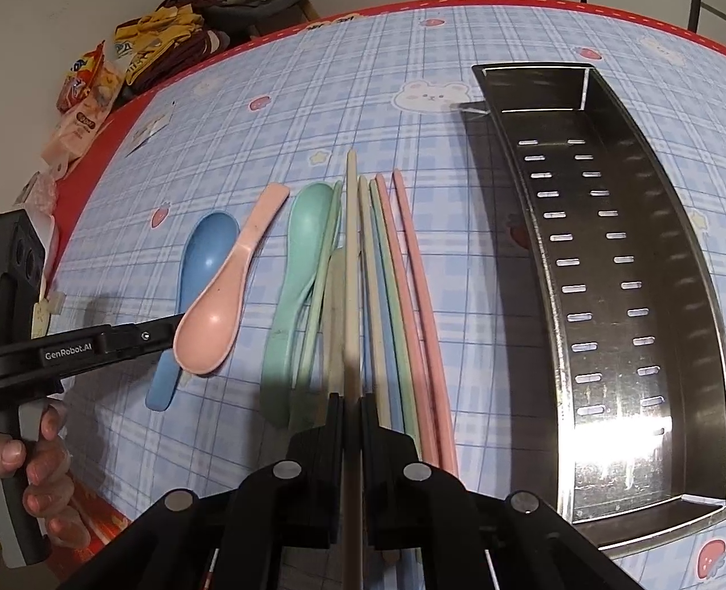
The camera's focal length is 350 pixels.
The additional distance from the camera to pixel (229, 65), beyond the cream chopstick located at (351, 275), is 0.247 m.
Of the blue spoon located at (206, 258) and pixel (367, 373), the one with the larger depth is the blue spoon located at (206, 258).
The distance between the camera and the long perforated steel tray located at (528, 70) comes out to 0.190 m.
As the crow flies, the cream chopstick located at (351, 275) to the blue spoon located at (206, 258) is 0.121 m.
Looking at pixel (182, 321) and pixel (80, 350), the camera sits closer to pixel (80, 350).
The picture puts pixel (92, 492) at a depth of 0.199 m.
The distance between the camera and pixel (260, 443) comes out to 0.181 m.
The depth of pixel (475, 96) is 0.244 m.
